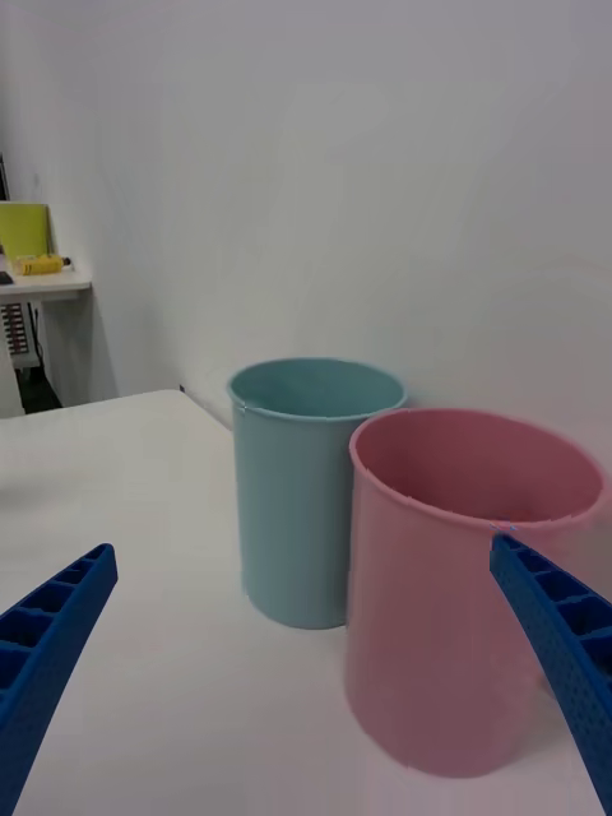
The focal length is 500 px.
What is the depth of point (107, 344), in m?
1.573
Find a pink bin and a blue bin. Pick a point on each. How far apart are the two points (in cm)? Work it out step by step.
Pink bin: at (471, 613), depth ≈ 29.2 cm
Blue bin: at (307, 497), depth ≈ 41.6 cm
Offset in the image plane ≈ 10.5 cm
Depth offset = 41.6 - 29.2 = 12.4 cm
Total distance = √(offset in the image plane² + depth offset²) = √(10.5² + 12.4²) = 16.2 cm
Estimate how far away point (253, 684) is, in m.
0.418
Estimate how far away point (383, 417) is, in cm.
39.1
